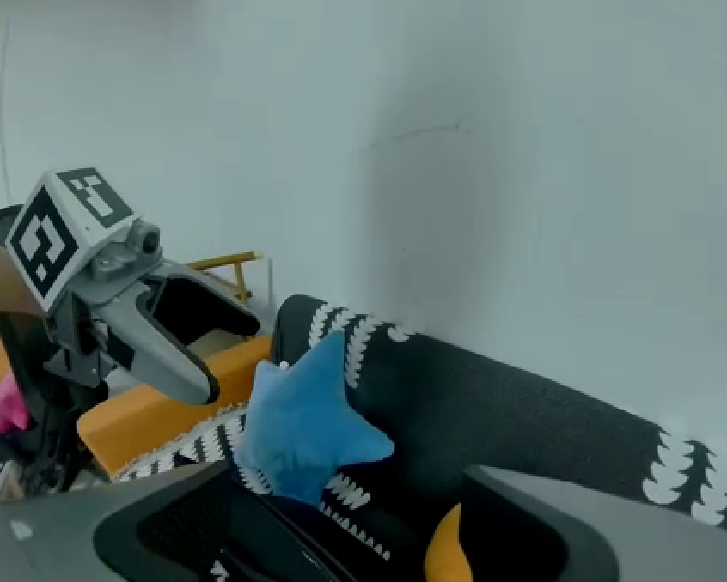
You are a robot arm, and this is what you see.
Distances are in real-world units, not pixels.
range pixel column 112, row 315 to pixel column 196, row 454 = 53.4 cm
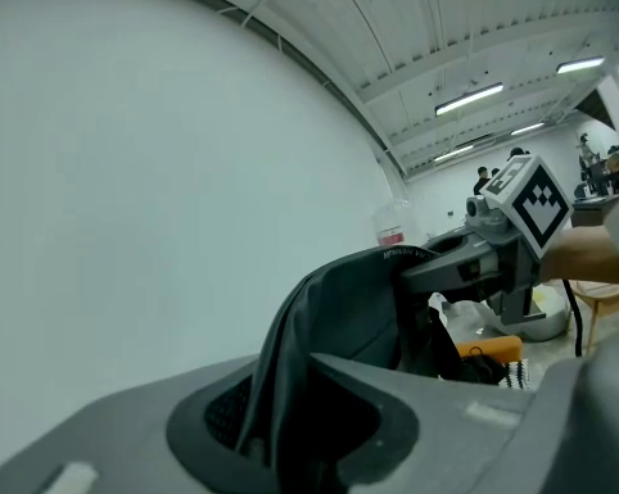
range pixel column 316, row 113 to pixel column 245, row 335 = 129.8 cm
